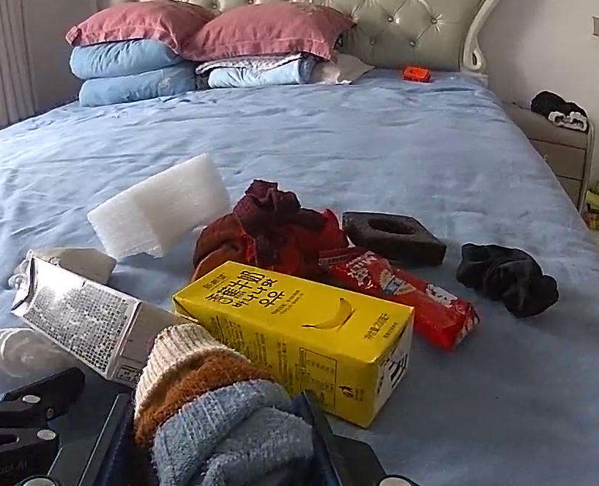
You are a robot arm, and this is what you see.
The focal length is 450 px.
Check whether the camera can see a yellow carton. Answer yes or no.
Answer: Yes.
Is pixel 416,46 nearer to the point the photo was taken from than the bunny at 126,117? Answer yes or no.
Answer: No bunny in this image.
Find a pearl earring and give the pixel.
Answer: Not found.
